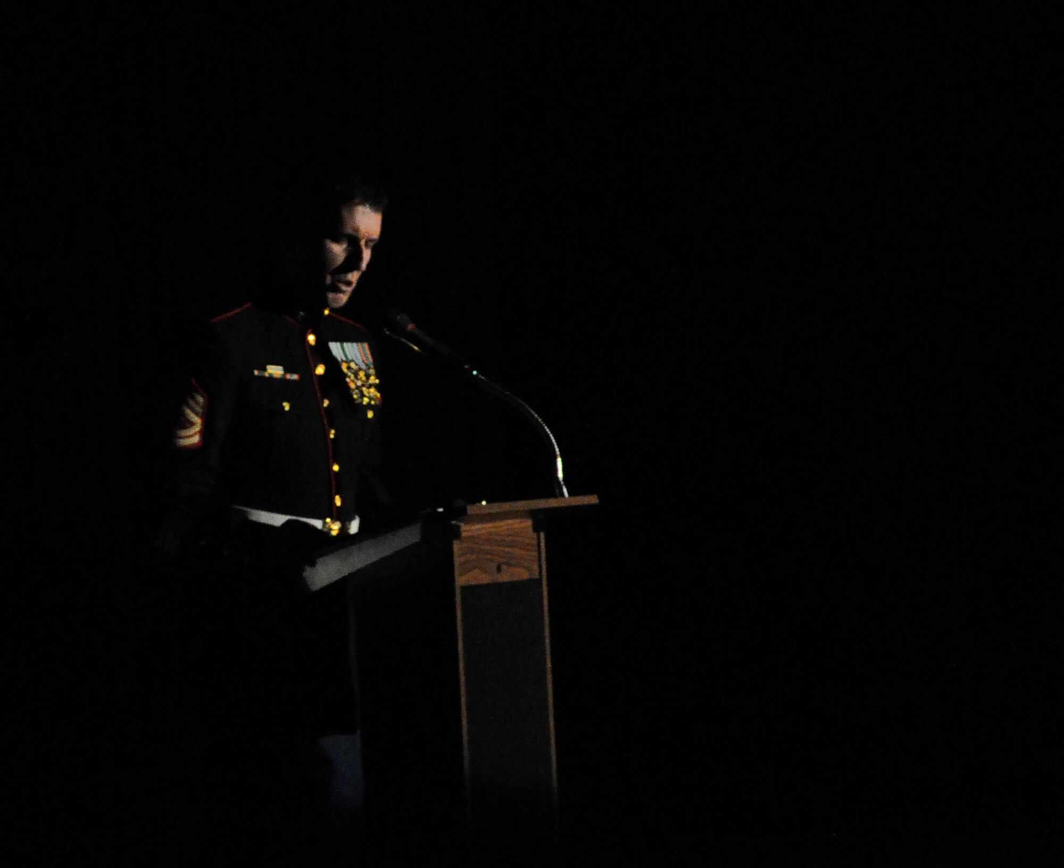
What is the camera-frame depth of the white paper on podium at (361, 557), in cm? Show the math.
Opposite edges: (304, 580), (421, 524)
Actual size parallel to the image plane ~ 29.6 cm
Size in the image = sqrt((421 - 304)**2 + (580 - 524)**2) = 130 px
Focal length ~ 3690 px
Distance = focal length * actual size / size in the image = 3690 * 29.6 / 130 = 840.2 cm
